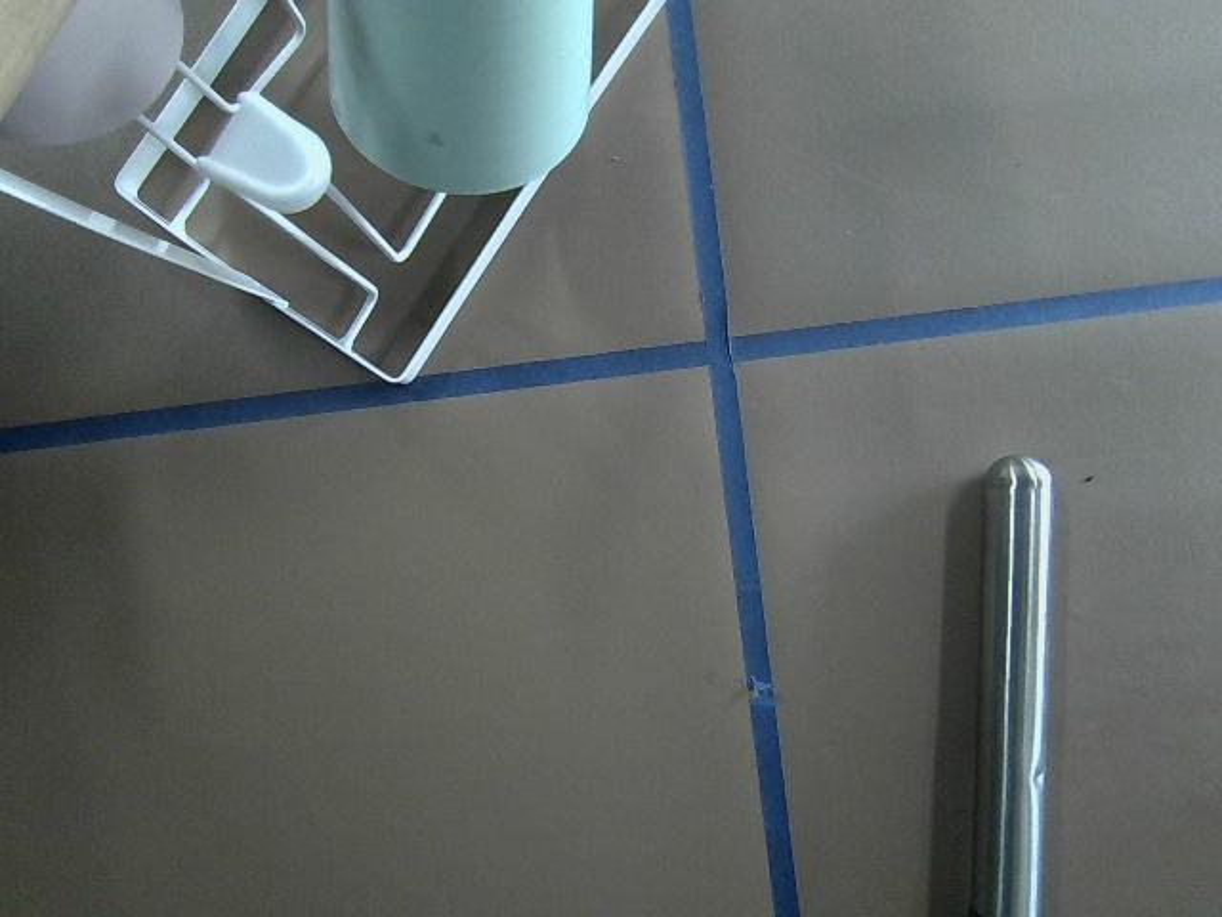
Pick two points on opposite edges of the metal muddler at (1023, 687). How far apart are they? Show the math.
Real size ~ 2.4 cm
Edge pixels: (981, 686), (1048, 688)
Size in the image = sqrt((1048 - 981)**2 + (688 - 686)**2) = 67 px
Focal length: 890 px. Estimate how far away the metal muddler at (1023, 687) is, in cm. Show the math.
Distance = focal length * real size / size in the image = 890 * 2.4 / 67 = 31.9 cm
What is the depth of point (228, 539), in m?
0.35
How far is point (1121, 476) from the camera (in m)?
0.34
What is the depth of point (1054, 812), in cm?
34.8
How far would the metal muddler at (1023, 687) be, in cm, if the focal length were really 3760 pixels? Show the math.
Distance = focal length * real size / size in the image = 3760 * 2.4 / 67 = 134.7 cm
